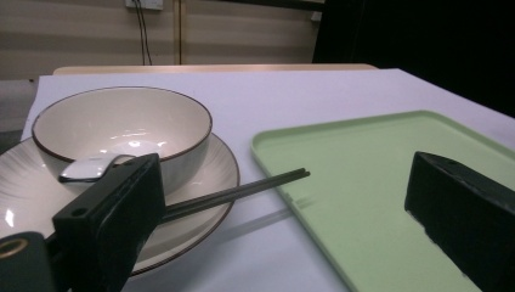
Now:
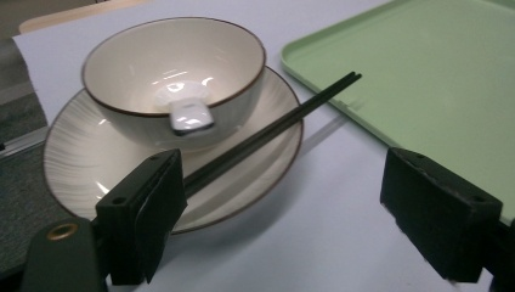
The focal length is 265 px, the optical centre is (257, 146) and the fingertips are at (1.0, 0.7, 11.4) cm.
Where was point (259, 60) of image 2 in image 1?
[206, 128]
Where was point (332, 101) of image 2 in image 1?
[281, 192]
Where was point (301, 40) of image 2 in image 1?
[276, 132]
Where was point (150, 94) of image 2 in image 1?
[106, 147]
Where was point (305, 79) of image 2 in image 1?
[265, 167]
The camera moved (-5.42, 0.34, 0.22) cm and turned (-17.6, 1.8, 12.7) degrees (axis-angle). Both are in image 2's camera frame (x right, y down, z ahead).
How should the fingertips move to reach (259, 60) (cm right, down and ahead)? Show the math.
Same point in image 1: (206, 128)
Lens distortion: small
Corrected for the turn = (206, 128) rotated by (17.6, -1.8, -12.7) degrees = (181, 56)
Parallax in x = 181 - 259 = -78 px
Pixels from centre = 181 - 257 = -76 px
Depth = (focal length × move right - pixels from centre × move ahead) / parallax = (265 × (-5.42) - (-76) × 0.22) / (-78) = (-1436.3 - (-16.72)) / (-78) = -1419.58 / (-78) = 18.2 cm
Right of the camera = (x - centre x) × depth / focal length = (259 - 257) × 18.2 / 265 = 0.1 cm
Down from the camera = (y - centre y) × depth / focal length = (60 - 146) × 18.2 / 265 = -5.9 cm
From the fingertips = (right, down, depth) - fingertips = (0.1, -5.9, 18.2) - (1.0, 0.7, 11.4) = (-0.9, -6.6, 6.8) cm
Between the fingers? no
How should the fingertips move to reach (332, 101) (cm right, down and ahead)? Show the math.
Same point in image 1: (281, 192)
Lens distortion: small
Corrected for the turn = (281, 192) rotated by (17.6, -1.8, -12.7) degrees = (273, 105)
Parallax in x = 273 - 332 = -59 px
Pixels from centre = 273 - 257 = 16 px
Depth = (focal length × move right - pixels from centre × move ahead) / parallax = (265 × (-5.42) - 16 × 0.22) / (-59) = (-1436.3 - 3.52) / (-59) = -1439.82 / (-59) = 24.4 cm
Right of the camera = (x - centre x) × depth / focal length = (332 - 257) × 24.4 / 265 = 6.9 cm
Down from the camera = (y - centre y) × depth / focal length = (101 - 146) × 24.4 / 265 = -4.1 cm
From the fingertips = (right, down, depth) - fingertips = (6.9, -4.1, 24.4) - (1.0, 0.7, 11.4) = (5.9, -4.8, 13.0) cm
Between the fingers? no
